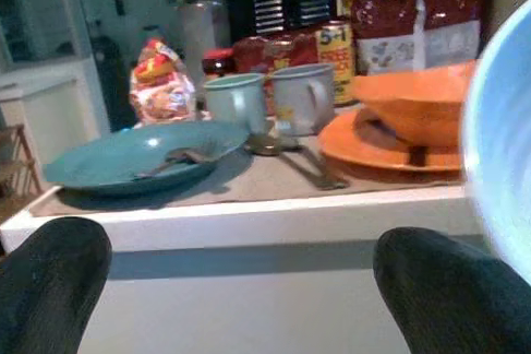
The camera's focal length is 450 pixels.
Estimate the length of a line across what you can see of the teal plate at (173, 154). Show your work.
Actual size ≈ 22.8 cm
Edge pixels: (46, 178), (246, 141)
Size in the image = sqrt((246 - 46)^2 + (178 - 141)^2) = 203 px
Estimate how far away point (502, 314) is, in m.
0.065
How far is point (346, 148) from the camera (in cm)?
47.0
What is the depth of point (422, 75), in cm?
54.3
